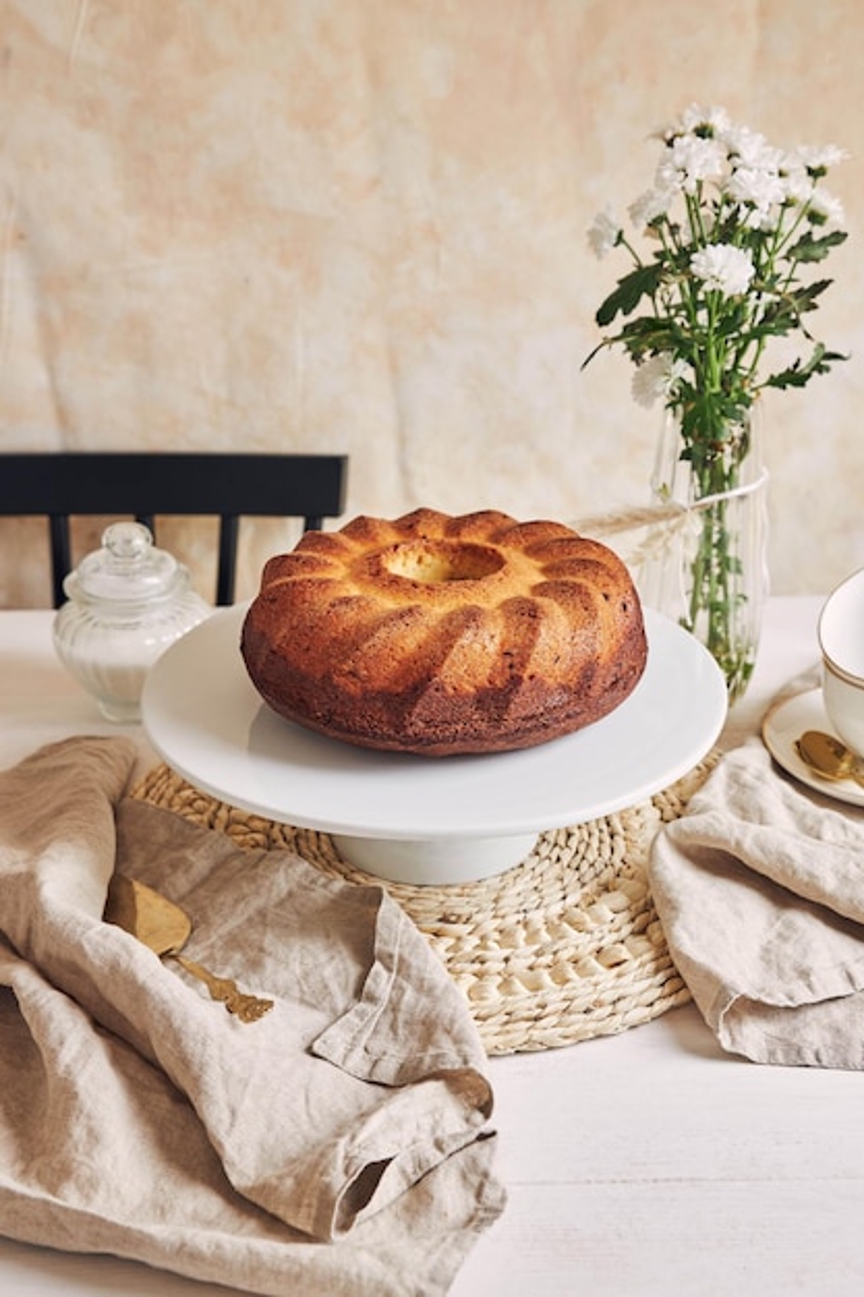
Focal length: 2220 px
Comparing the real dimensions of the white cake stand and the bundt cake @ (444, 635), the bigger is the white cake stand.
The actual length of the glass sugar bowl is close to 0.4 ft.
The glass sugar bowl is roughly 0.3 ft across.
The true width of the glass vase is 0.3 ft.
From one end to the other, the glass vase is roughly 0.6 ft.
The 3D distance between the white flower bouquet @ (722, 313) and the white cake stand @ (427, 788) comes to 1.2 ft.
